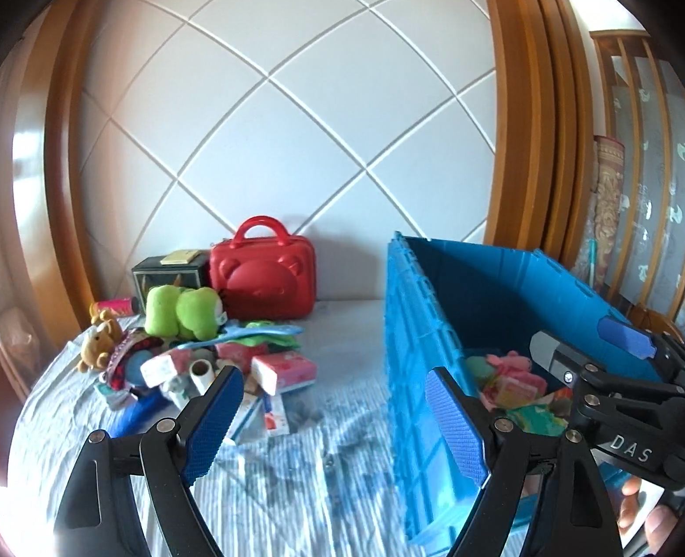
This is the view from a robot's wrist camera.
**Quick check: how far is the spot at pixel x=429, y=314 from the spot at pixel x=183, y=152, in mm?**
832 mm.

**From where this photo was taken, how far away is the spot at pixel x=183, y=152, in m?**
0.68 m.

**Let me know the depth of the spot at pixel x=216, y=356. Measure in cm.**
54 cm.

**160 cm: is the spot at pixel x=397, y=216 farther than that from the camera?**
Nope.

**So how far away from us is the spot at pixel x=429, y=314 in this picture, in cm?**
29 cm.

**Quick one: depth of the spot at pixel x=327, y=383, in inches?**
23 in.

